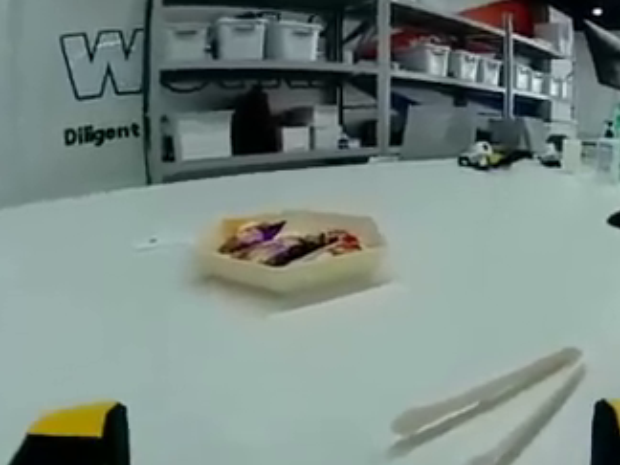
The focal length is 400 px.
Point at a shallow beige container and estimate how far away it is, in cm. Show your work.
Pixel: (358, 266)
Edge pixels: (198, 252), (383, 252)
Size in pixels = 383 - 198 = 185 px
Actual size: about 18.1 cm
Depth = focal length * actual size / size in pixels = 400 * 18.1 / 185 = 39.1 cm
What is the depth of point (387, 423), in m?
0.20
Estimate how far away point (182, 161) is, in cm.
200.6
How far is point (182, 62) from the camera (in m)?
1.83
